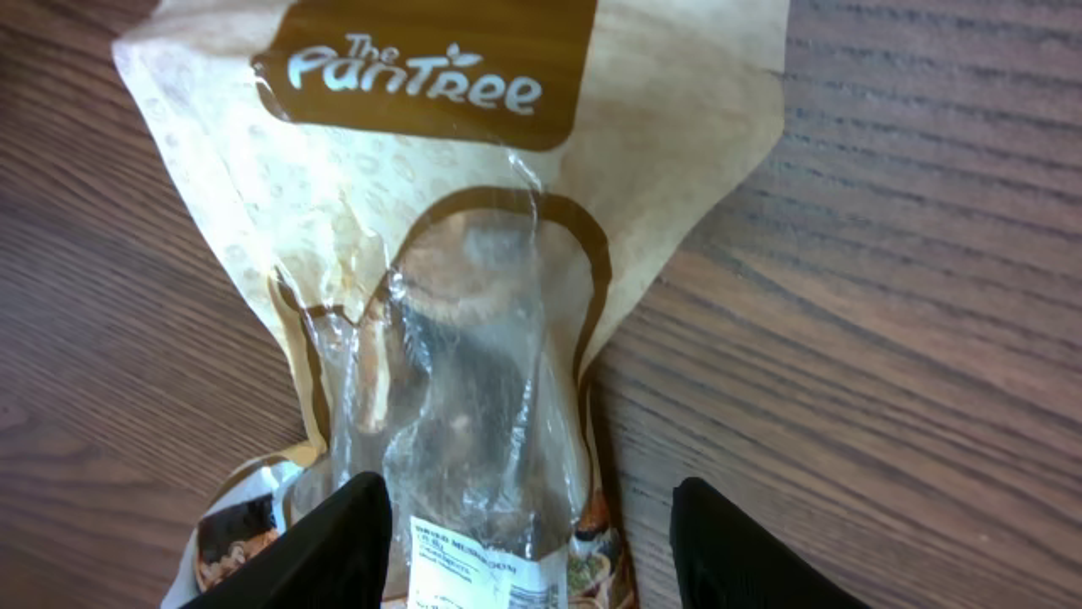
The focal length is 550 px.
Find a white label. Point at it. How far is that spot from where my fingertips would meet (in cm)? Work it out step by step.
Where the fingertips would meet: pixel (534, 503), depth ≈ 9.5 cm
White label: pixel (467, 576), depth ≈ 14.9 cm
Ahead = object depth − fingertip depth = 14.9 − 9.5 = 5.4 cm
Right of the fingertips ≈ -1.9 cm
Down from the fingertips ≈ 4.0 cm
Total distance = √(ahead² + right² + down²) = √(5.4² + (-1.9)² + 4.0²) = 7.0 cm
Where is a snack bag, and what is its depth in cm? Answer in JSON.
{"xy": [452, 161], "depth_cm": 11.8}
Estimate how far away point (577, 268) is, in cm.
12.9
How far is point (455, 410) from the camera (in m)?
0.139
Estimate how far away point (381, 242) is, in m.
0.130
